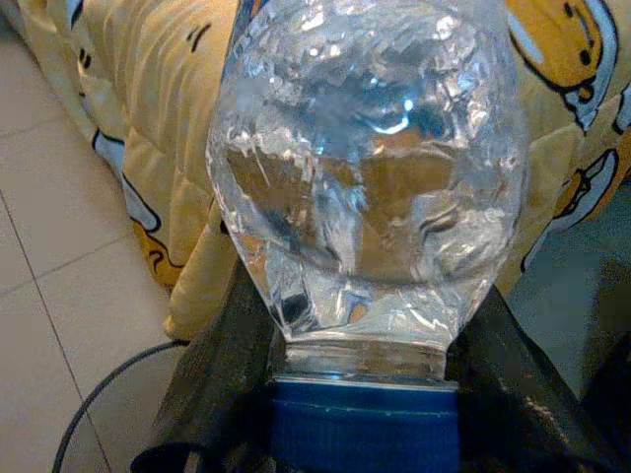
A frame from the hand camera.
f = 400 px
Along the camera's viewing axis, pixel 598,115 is 0.39 m out.
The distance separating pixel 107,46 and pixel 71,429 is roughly 0.40 m.
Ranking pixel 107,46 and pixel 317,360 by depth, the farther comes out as pixel 107,46.
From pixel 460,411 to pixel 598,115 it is 0.44 m.
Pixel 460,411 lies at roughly 0.06 m from the camera.
